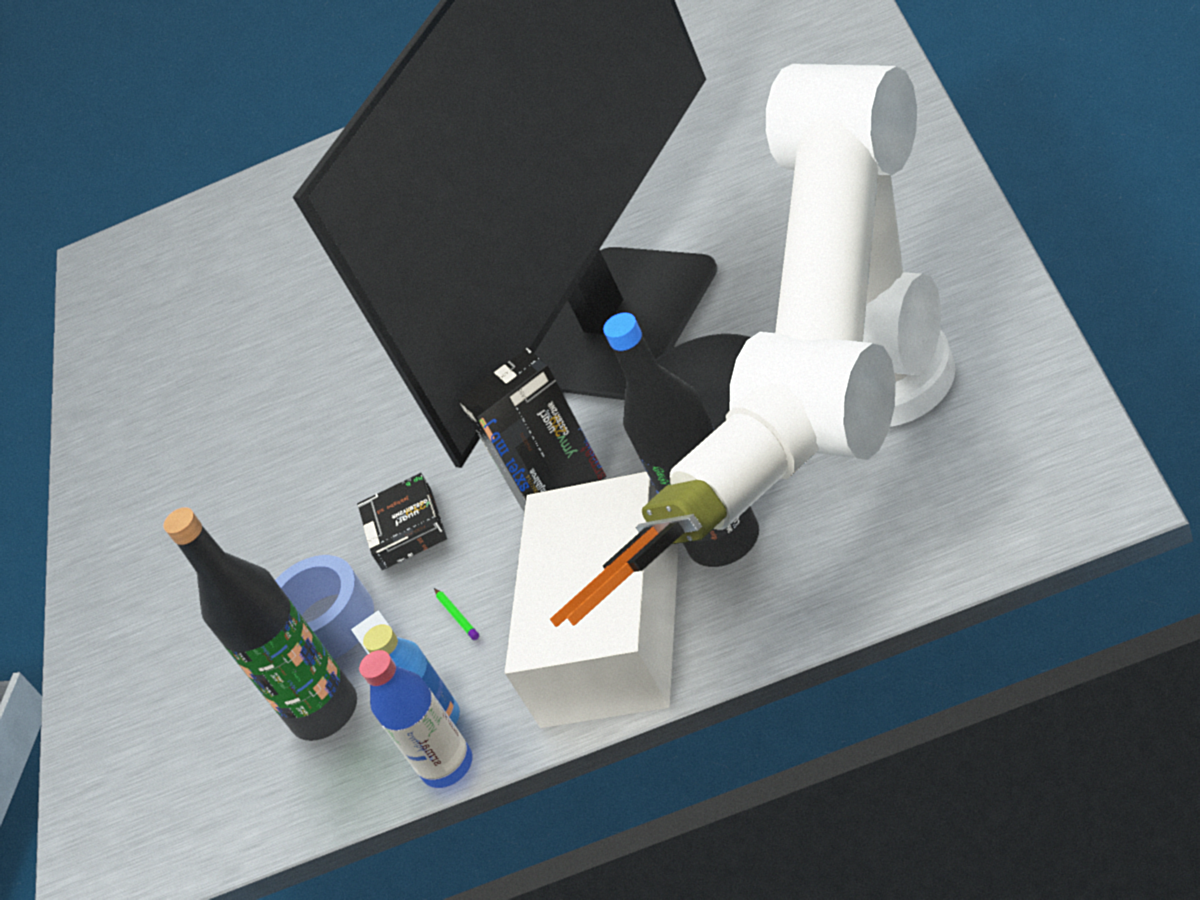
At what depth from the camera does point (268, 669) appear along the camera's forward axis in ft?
6.42

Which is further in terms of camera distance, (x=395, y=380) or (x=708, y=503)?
(x=395, y=380)

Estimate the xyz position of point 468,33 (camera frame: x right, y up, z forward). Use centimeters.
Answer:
(-12.9, 40.7, 200.4)

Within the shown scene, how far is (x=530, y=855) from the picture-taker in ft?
9.14

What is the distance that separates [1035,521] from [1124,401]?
1.12 m

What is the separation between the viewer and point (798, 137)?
6.245 feet

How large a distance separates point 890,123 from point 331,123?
8.174 feet

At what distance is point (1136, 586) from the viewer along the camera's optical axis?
8.957 ft

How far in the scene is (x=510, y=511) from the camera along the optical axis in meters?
2.16

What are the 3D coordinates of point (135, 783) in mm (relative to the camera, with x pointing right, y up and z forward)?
(-473, -340, 2086)

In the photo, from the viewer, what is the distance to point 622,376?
2.23 m

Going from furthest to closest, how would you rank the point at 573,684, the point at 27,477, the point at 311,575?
the point at 27,477
the point at 311,575
the point at 573,684

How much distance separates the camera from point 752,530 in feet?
6.56

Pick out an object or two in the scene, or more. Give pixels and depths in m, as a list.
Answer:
- box (530, 429): 2.055 m

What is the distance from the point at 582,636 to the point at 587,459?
0.937 ft

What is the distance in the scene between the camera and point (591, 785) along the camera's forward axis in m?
2.83

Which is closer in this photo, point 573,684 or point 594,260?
point 573,684

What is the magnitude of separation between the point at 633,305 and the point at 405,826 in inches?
26.44
